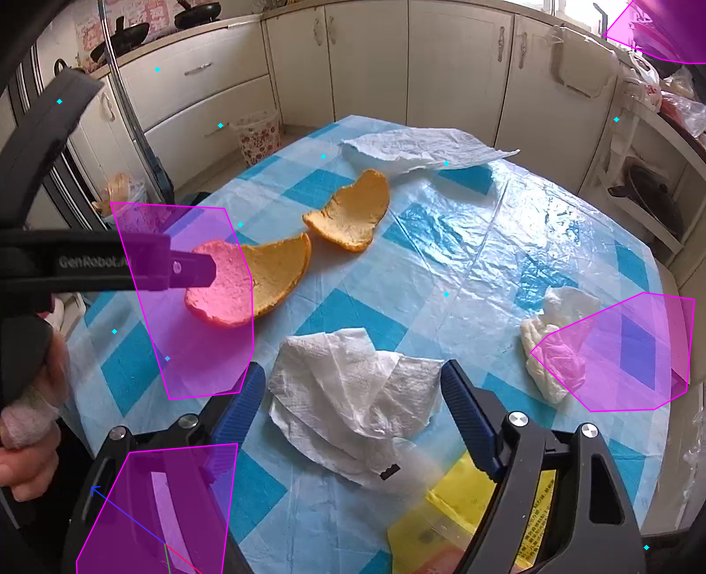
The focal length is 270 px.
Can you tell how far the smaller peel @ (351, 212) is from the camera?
0.211 metres
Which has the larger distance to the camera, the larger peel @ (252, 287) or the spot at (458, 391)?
the larger peel @ (252, 287)
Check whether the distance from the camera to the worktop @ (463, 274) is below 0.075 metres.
no
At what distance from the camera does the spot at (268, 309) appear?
0.148 metres
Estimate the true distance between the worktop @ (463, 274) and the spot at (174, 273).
0.175 metres
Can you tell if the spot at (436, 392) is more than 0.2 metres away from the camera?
no
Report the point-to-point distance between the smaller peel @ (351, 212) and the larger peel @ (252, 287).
0.097 metres
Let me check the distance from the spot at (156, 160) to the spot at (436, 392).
1.030 metres
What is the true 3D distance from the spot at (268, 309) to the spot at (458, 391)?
0.107 metres
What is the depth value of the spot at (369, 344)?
0.127 metres
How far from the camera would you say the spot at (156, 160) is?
0.661 metres
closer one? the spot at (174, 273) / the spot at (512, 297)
the spot at (174, 273)
